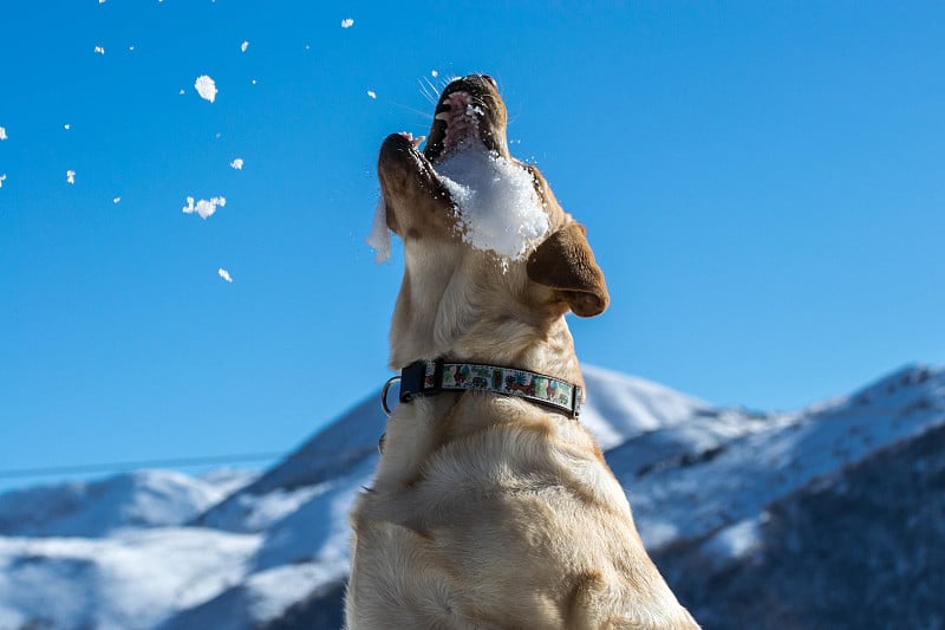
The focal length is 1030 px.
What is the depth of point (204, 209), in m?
3.21
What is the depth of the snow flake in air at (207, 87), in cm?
314.3
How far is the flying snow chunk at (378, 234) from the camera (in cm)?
323.0
